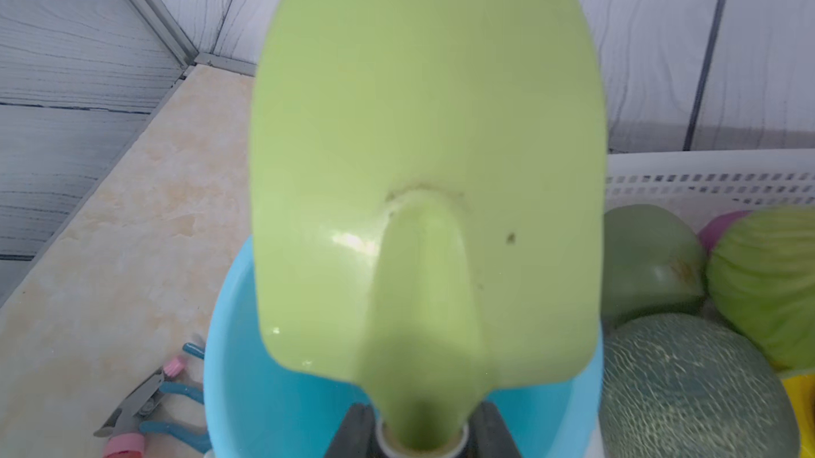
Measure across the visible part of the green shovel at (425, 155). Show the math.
Actual size ≈ 6.9 cm
Endpoints: (249, 149), (605, 163)
Size in pixels = √((605 − 249)² + (163 − 149)²) = 356 px
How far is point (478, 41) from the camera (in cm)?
6.6
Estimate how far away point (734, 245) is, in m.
0.27
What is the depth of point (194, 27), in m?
0.58
